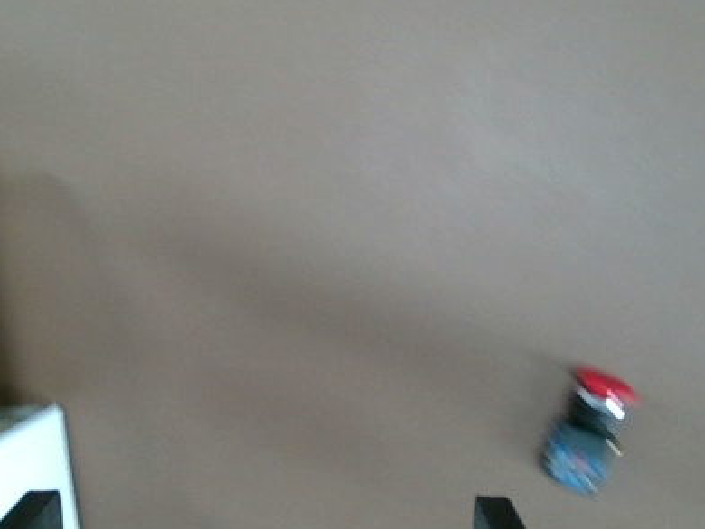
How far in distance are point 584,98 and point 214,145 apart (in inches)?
10.20

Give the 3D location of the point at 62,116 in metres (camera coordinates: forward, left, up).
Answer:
(0.514, 0.218, 0.112)

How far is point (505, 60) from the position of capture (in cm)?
47.7

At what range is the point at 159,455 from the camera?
53.3 centimetres

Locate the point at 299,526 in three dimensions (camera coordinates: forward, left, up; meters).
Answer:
(0.527, 0.041, -0.198)

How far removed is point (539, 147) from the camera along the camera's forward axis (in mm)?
480

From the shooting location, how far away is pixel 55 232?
20.62 inches

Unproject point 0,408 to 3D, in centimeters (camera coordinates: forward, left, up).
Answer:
(54.3, 28.0, -11.5)

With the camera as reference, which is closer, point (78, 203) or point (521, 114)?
point (521, 114)

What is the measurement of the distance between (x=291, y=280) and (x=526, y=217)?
0.561 feet

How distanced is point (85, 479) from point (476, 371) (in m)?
0.315

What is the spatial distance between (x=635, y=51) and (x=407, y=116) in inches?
6.10

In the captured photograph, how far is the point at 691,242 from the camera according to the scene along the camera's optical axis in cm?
47.6

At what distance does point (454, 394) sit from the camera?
1.653 ft

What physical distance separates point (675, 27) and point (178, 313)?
1.299ft

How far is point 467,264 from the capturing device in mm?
494

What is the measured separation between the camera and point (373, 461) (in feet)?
1.692

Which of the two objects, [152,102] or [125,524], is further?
[125,524]

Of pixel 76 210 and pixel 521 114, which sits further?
pixel 76 210

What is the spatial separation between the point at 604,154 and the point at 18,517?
433 mm

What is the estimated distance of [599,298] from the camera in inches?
19.15
